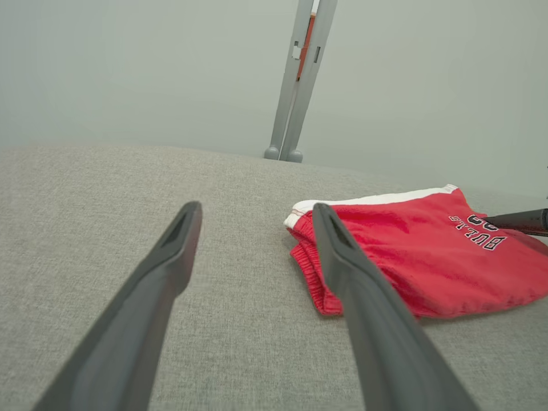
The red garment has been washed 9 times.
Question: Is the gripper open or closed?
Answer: The gripper is open.

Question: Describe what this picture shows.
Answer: Two grey gripper fingers point over a grey fabric-like surface where a folded red garment with white trim lies, with a dark tool touching it from the right and a metal stand behind.

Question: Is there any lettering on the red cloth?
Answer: Yes, white lettering.

Question: depth check: point 410,289 vs point 474,60, which is farther
Answer: Point 474,60 is further.

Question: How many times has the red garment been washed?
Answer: The red garment has been washed 9 times.

Question: distance camera the spot at pixel 302,80
I need it in centimetres.
Answer: 65.7 cm from the camera.

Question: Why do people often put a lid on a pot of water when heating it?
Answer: A lid keeps the heat in, so the water boils sooner.

